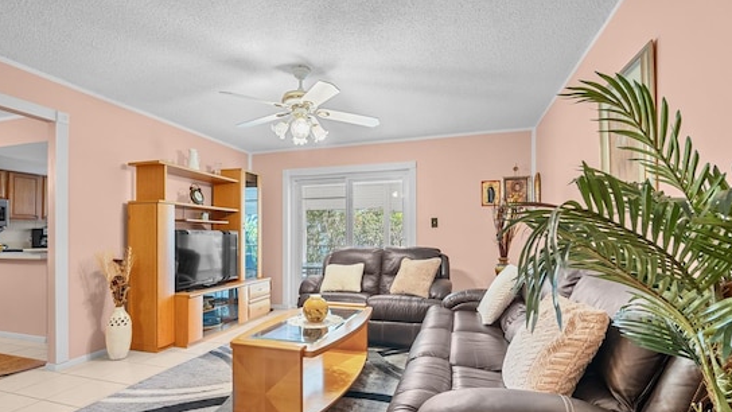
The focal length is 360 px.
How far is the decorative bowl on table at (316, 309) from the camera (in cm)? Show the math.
Edges: (315, 294), (315, 324)
True size ~ 21.3 cm
Size in the image = 324 - 294 = 30 px
Distance = focal length * true size / size in the image = 360 * 21.3 / 30 = 255.6 cm
